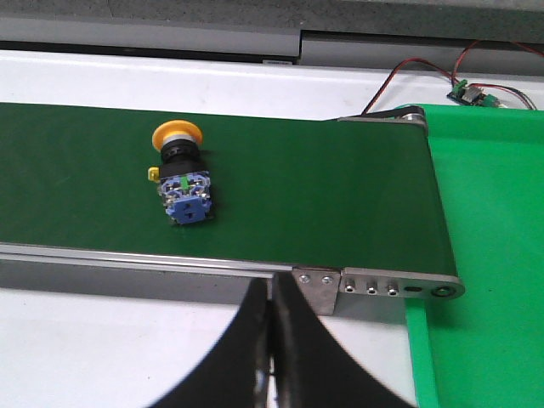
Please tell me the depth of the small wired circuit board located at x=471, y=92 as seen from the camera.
496 millimeters
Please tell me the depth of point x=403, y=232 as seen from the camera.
298 millimeters
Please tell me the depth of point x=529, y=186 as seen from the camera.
412 millimeters
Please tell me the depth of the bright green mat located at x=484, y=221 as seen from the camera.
386 millimeters
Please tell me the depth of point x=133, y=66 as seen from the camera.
544 millimeters
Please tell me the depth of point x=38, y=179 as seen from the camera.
327 millimeters
